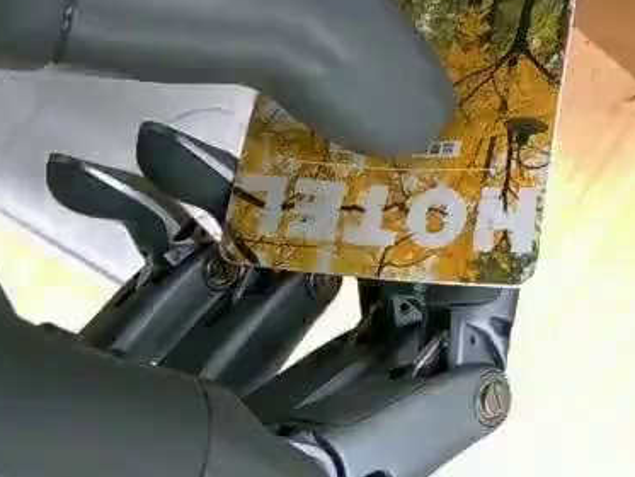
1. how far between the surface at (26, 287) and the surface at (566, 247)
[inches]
about 7.3 in
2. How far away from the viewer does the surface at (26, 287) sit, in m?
about 0.232 m
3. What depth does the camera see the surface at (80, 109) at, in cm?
about 21.8 cm
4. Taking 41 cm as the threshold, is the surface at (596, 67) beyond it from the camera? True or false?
false
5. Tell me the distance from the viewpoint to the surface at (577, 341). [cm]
about 29.3 cm
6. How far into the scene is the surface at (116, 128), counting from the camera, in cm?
about 22.3 cm
